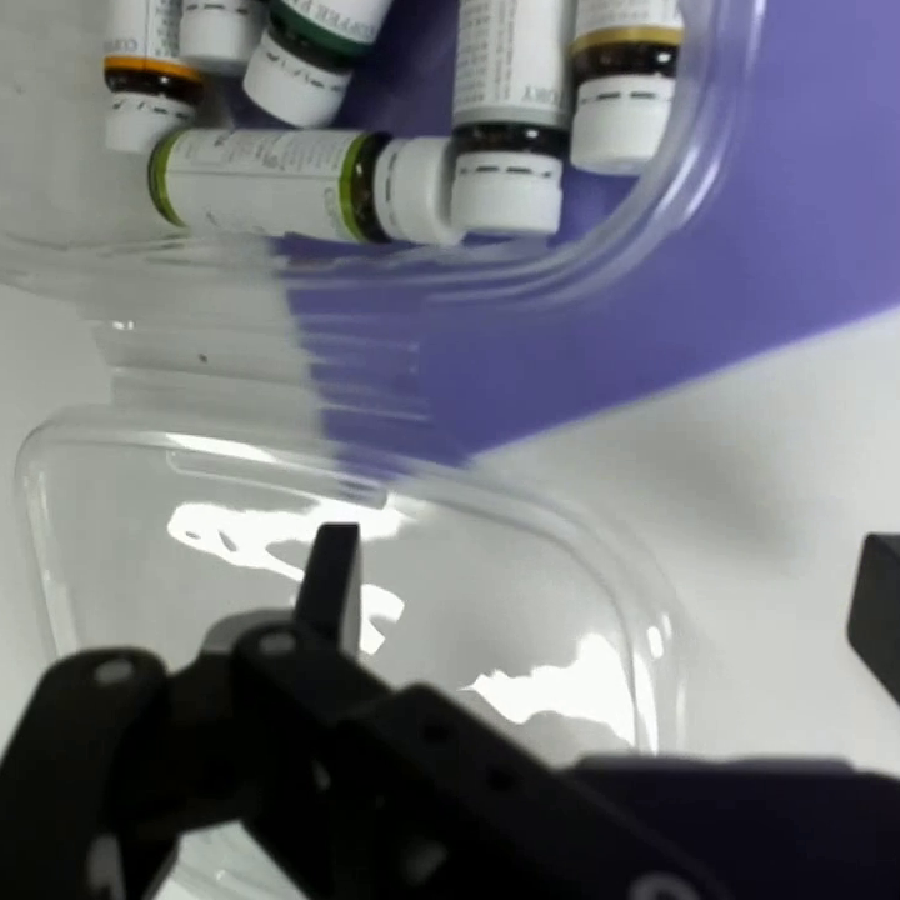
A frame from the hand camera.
Q: Tell me which of the black machine @ (394, 804) and the lid @ (416, 160) sits nearer to the lens.
a. the lid
b. the black machine
A: b. the black machine
Q: Teleop here, how wide is the lid @ (416, 160) so I can set the jaws, in centimetres?
A: 1.7 centimeters
Q: How far does the black machine @ (394, 804) sit from the lid @ (416, 160)?
a. 13.6 centimeters
b. 5.3 centimeters
c. 8.5 centimeters
A: a. 13.6 centimeters
